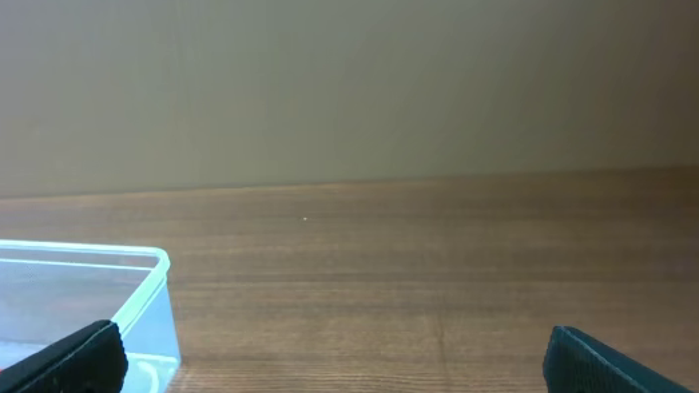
<question>Does reaching the container at [7, 294] mean moving the hand left or right?</question>
<answer>left</answer>
<question>Report the distance the container at [7, 294] lies ahead of the fingertips along the gripper's heading. In cm, please. Digits only.</question>
<answer>22.0</answer>
